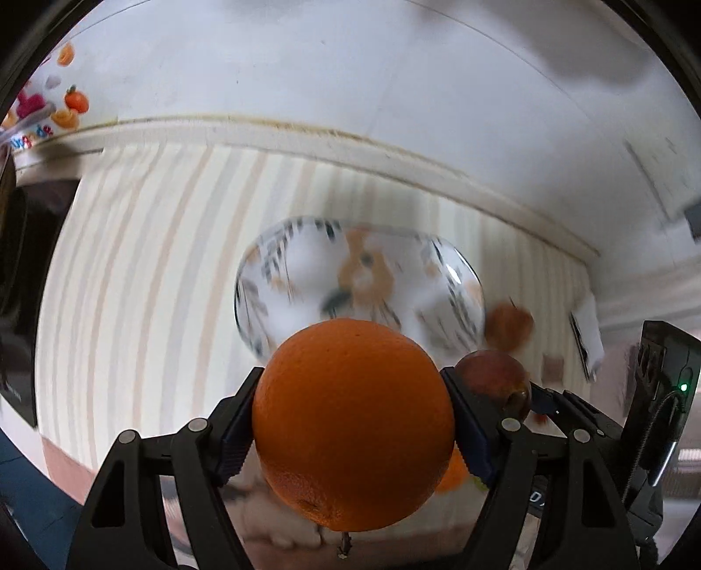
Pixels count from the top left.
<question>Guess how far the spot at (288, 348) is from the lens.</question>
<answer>Approximately 8.8 cm</answer>
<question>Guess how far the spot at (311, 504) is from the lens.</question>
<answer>Approximately 7.0 cm</answer>
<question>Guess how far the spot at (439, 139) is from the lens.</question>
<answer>Approximately 26.4 cm</answer>
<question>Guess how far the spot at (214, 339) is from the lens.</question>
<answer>Approximately 24.9 cm</answer>
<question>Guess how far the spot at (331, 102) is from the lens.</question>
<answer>Approximately 23.2 cm</answer>
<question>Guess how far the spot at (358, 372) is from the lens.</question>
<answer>Approximately 7.8 cm</answer>
